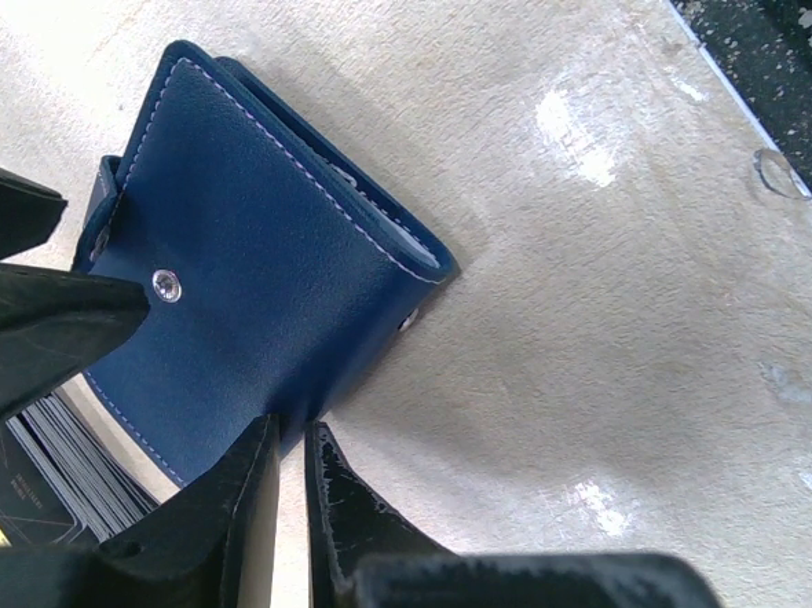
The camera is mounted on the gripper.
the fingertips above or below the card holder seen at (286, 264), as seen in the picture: below
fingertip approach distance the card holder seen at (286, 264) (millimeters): 17
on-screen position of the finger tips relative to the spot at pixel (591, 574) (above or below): above
